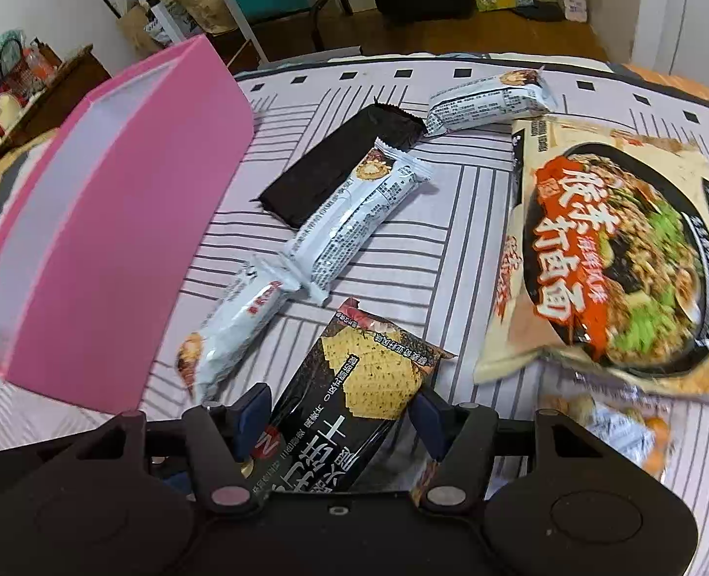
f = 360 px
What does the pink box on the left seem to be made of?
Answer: It seems to be made of stiff cardboard.
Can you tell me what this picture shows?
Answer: A black gripper reaches over a table with a white, line-patterned cloth, where a pink box, several white and dark wrapped snacks, and a large bag of noodles are laid out.
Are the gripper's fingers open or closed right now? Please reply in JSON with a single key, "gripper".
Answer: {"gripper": "open"}
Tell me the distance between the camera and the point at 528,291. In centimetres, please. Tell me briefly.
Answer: Around 15.3 centimeters.
